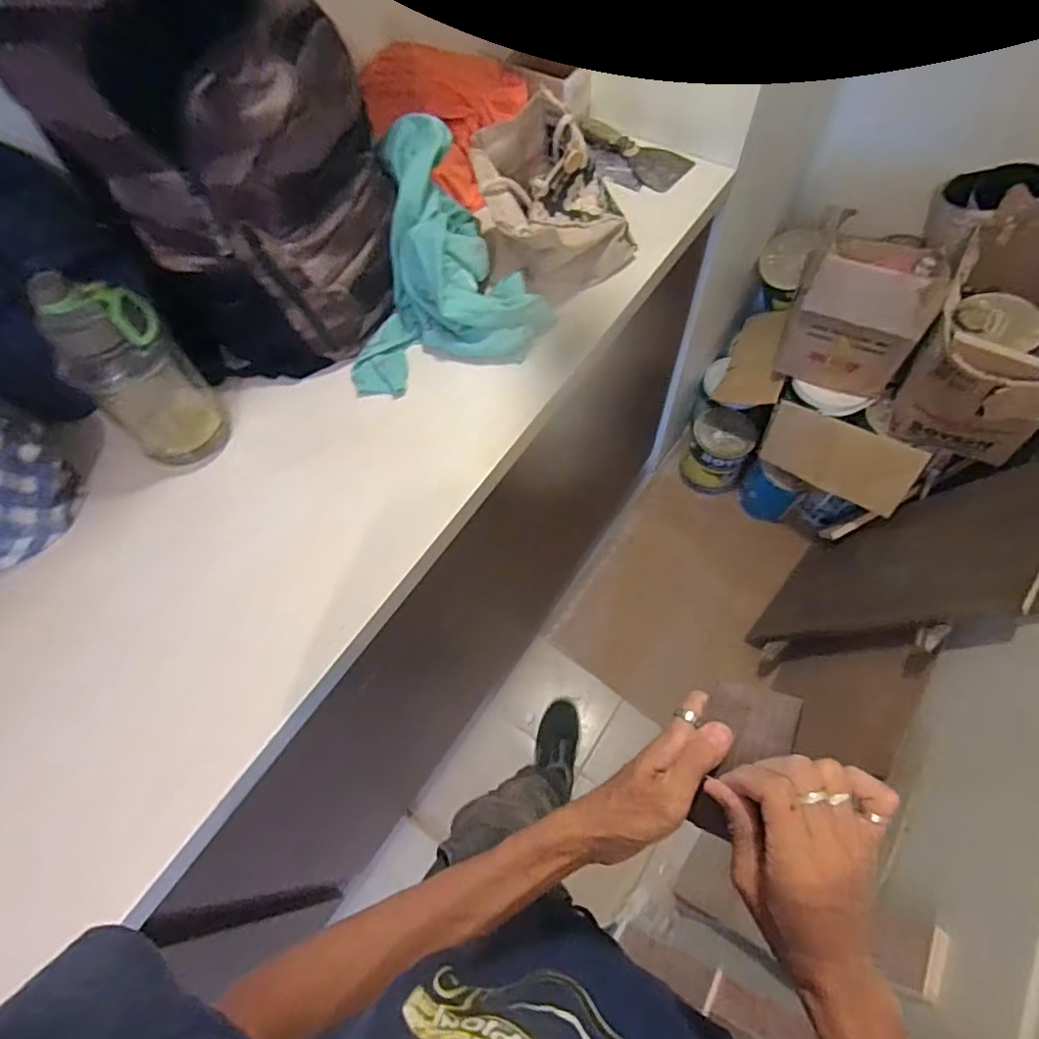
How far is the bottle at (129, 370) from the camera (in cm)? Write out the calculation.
Edge pixels: (48, 272), (193, 466)
True size ≈ 27.5 cm
Apparent size = √((193 - 48)² + (466 - 272)²) = 242 px
Focal length ≈ 580 px
Distance from the camera = focal length × true size / apparent size = 580 × 27.5 / 242 = 65.9 cm
